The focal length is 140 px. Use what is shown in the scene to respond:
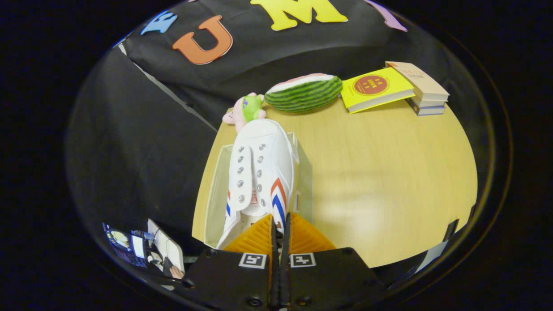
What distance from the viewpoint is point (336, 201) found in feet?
1.033

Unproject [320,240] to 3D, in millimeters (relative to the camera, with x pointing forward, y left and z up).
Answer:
(86, -32, -73)

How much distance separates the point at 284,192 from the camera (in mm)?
139

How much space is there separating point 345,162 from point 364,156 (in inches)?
2.39

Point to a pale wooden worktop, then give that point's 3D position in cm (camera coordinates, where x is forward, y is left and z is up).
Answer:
(392, 172), at (28.1, -30.0, -5.1)

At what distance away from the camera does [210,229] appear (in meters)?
0.245

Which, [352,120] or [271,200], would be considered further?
[352,120]

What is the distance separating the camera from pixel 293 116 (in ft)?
1.798

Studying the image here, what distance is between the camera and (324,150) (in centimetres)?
40.9

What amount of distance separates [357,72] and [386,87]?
28.5 centimetres

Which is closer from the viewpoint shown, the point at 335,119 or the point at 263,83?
the point at 335,119

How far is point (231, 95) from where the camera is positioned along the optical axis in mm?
746

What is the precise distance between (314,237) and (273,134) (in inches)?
5.24

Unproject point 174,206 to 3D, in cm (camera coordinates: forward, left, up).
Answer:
(76.1, 72.2, -40.5)

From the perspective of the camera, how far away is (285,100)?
0.463 m

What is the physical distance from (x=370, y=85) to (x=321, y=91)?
0.193 m

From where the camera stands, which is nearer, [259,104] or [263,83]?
[259,104]

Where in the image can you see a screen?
(128, 246)

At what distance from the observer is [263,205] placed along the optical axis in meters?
0.142
